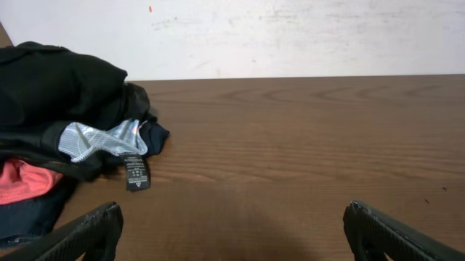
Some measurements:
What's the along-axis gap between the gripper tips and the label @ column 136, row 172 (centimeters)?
17.6 cm
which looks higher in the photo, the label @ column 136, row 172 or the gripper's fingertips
the label @ column 136, row 172
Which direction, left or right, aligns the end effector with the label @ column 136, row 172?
left
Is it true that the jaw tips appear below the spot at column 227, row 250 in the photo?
no
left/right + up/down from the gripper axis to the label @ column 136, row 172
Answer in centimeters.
left 12.6 cm, then down 10.9 cm
